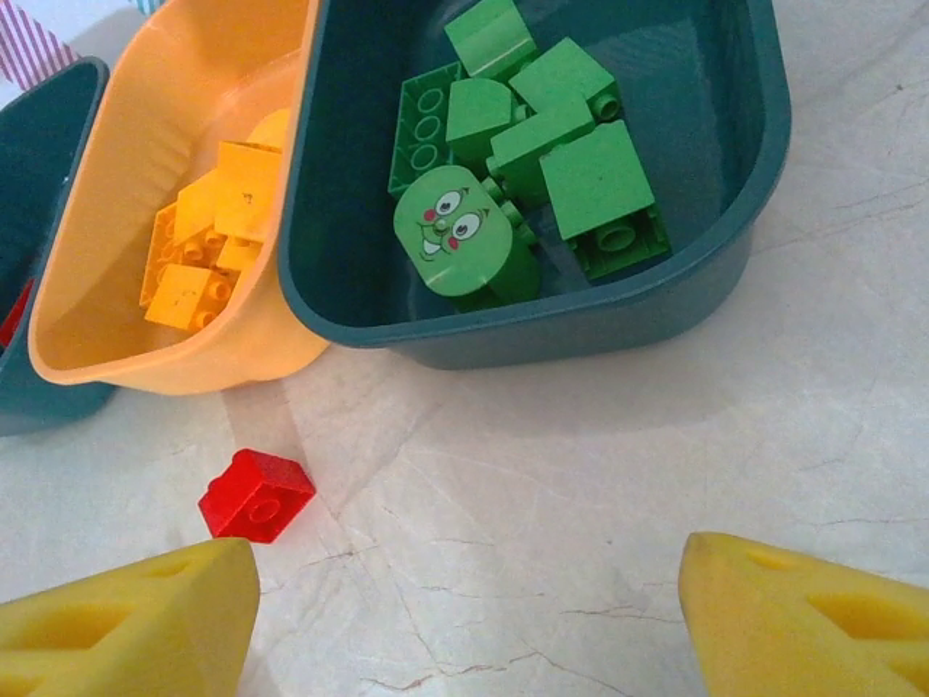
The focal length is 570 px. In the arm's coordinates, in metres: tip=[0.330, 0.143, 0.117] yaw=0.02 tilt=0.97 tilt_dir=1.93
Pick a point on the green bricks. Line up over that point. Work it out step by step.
Green bricks: pixel (558, 132)
Spot straight below the gripper: (614, 588)
Error right in the picture ≈ 0.007 m (measured parallel to the ground, though from here the point appears left of the landing spot)
Error up in the picture ≈ 0.152 m
Picture right, in the arm's axes = (cos(yaw), sin(yaw)) = (cos(0.02), sin(0.02)) = (1.000, 0.020)
Picture up, in the arm's axes = (-sin(yaw), cos(yaw)) = (-0.020, 1.000)
Move = error right * picture right + error up * picture up = 0.007 * (1.000, 0.020) + 0.152 * (-0.020, 1.000) = (0.004, 0.152) m
Target = tip + move = (0.330, 0.143) + (0.004, 0.152) = (0.334, 0.295) m
Length of the move = sqrt(0.004^2 + 0.152^2) = 0.152 m
Already lined up (within 0.02 m)? 0.152 >= 0.02, so no
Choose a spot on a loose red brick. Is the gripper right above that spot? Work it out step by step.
Loose red brick: pixel (259, 495)
Spot straight below the gripper: (614, 588)
Error right in the picture ≈ -0.127 m
Error up in the picture ≈ 0.036 m
Picture right, in the arm's axes = (cos(yaw), sin(yaw)) = (cos(0.02), sin(0.02)) = (1.000, 0.020)
Picture up, in the arm's axes = (-sin(yaw), cos(yaw)) = (-0.020, 1.000)
Move = error right * picture right + error up * picture up = -0.127 * (1.000, 0.020) + 0.036 * (-0.020, 1.000) = (-0.128, 0.033) m
Target = tip + move = (0.330, 0.143) + (-0.128, 0.033) = (0.202, 0.176) m
Length of the move = sqrt((-0.128)^2 + 0.033^2) = 0.132 m
Lined up (within 0.02 m)? 0.132 >= 0.02, so no
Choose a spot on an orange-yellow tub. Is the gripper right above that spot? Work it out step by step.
Orange-yellow tub: pixel (87, 289)
Spot straight below the gripper: (614, 588)
Error right in the picture ≈ -0.247 m
Error up in the picture ≈ 0.150 m
Picture right, in the arm's axes = (cos(yaw), sin(yaw)) = (cos(0.02), sin(0.02)) = (1.000, 0.020)
Picture up, in the arm's axes = (-sin(yaw), cos(yaw)) = (-0.020, 1.000)
Move = error right * picture right + error up * picture up = -0.247 * (1.000, 0.020) + 0.150 * (-0.020, 1.000) = (-0.250, 0.145) m
Target = tip + move = (0.330, 0.143) + (-0.250, 0.145) = (0.080, 0.288) m
Length of the move = sqrt((-0.250)^2 + 0.145^2) = 0.289 m
Lined up (within 0.02 m)? 0.289 >= 0.02, so no
